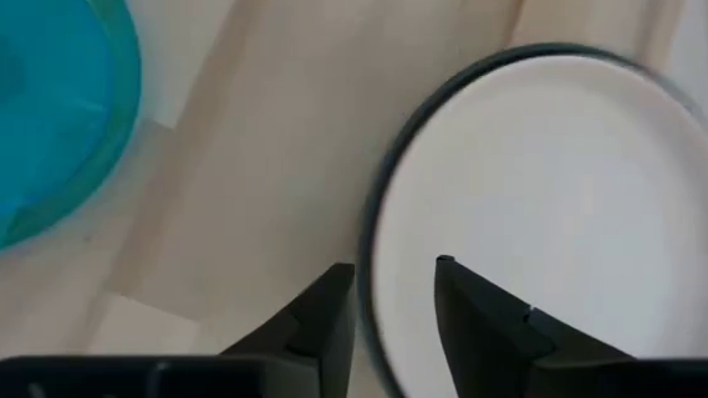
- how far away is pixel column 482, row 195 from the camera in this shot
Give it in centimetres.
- 21.7 centimetres
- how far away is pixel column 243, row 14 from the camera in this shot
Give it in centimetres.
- 20.7 centimetres
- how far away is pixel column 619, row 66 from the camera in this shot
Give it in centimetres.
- 22.9 centimetres
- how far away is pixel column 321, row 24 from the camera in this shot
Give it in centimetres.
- 21.3 centimetres
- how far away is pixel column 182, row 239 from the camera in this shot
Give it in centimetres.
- 19.3 centimetres
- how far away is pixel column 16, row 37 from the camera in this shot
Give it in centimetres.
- 18.7 centimetres
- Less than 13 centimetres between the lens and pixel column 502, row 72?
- no
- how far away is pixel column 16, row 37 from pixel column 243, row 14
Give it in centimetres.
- 10.3 centimetres
